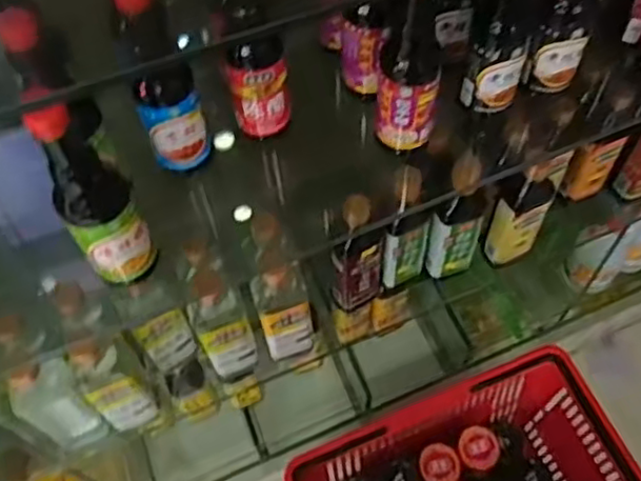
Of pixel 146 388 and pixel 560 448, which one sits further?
pixel 560 448

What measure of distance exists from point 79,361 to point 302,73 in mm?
514

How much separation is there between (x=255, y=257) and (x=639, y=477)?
2.145ft

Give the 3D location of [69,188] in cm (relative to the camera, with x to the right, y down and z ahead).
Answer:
(-20.5, -4.5, 54.9)

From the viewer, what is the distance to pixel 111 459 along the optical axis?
4.512 feet

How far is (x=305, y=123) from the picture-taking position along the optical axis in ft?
3.44

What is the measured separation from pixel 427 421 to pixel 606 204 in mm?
477

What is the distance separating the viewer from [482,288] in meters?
1.50

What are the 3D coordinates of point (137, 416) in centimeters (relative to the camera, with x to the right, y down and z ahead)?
(-23.9, 22.2, 91.9)

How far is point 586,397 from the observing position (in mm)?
1080

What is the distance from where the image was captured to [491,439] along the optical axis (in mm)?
1137

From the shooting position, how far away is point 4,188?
92.6 centimetres

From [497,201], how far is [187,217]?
1.374ft

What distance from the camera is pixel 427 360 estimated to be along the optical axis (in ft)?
5.04

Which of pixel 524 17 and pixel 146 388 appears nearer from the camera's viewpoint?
pixel 524 17

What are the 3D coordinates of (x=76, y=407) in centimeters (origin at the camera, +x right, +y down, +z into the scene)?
(-28.4, 18.8, 81.6)

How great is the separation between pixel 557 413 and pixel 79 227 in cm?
89.5

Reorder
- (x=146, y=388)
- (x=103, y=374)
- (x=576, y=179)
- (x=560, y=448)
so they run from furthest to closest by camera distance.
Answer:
(x=560, y=448) > (x=576, y=179) > (x=146, y=388) > (x=103, y=374)

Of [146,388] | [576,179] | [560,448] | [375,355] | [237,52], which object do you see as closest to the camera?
[237,52]

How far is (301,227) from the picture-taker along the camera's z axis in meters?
1.13

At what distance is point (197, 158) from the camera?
0.72m

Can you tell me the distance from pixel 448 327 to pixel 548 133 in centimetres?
74.1

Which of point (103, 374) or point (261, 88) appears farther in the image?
point (103, 374)
